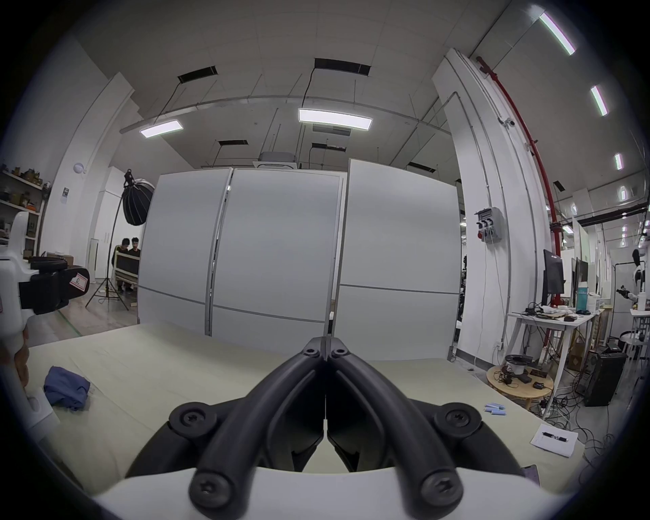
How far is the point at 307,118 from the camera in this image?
262.1cm

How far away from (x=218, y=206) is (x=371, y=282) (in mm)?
1419

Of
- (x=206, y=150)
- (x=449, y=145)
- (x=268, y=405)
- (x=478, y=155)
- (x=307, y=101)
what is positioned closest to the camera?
(x=268, y=405)

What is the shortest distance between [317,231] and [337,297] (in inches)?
20.81

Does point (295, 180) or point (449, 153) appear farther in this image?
point (449, 153)

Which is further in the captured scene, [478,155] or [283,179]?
[478,155]

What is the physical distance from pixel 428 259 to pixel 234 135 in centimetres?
722.1

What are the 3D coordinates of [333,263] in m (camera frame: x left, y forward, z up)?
(-0.066, 1.466, -0.023)

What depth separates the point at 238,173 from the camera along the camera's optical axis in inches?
58.89

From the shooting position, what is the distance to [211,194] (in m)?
1.45

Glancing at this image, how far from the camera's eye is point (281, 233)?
4.806 feet

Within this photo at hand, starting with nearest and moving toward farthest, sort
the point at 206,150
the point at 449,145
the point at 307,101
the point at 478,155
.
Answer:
the point at 478,155 → the point at 307,101 → the point at 449,145 → the point at 206,150

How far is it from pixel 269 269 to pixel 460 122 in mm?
3506

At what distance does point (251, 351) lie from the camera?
951 mm

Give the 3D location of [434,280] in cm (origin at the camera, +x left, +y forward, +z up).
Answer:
(-95.0, 149.0, -16.9)

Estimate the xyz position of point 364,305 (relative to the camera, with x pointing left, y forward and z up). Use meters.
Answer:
(-0.299, 1.430, -0.344)

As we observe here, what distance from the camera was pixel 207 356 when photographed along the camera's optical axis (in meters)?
0.76

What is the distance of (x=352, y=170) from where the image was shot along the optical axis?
153.4cm

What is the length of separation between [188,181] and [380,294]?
2.04 meters

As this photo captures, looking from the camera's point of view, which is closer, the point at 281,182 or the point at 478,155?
the point at 281,182

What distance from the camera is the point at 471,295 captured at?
190.4 cm

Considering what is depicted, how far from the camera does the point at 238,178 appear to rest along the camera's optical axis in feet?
4.90

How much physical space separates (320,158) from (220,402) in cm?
786.5
